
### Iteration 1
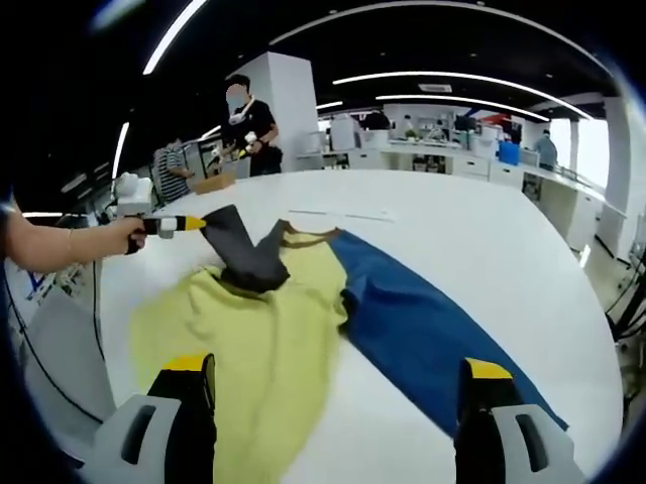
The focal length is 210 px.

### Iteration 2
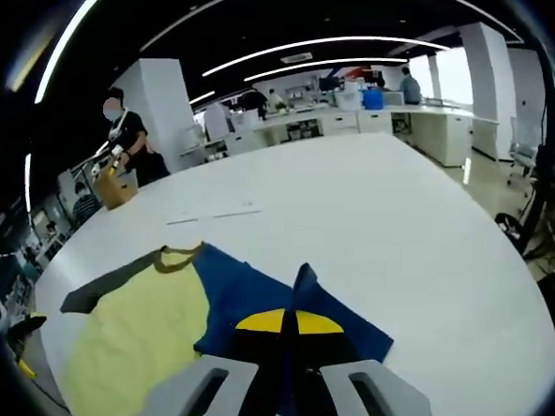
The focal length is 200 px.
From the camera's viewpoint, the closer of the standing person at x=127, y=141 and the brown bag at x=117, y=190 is the brown bag.
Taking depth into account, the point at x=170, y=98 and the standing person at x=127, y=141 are 1839 mm apart.
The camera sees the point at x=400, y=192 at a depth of 348 mm.
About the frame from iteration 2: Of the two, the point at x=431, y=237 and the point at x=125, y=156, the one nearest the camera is the point at x=431, y=237.
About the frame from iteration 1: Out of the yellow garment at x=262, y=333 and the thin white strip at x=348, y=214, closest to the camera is the yellow garment.
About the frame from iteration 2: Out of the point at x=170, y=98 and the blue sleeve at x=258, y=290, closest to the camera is the blue sleeve at x=258, y=290.
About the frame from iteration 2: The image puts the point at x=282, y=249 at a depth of 301 mm.
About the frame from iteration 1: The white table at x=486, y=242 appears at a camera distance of 322 mm.
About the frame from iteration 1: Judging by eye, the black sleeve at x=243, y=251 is 320 mm from the camera.
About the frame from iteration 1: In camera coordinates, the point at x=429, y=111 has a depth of 4580 mm.
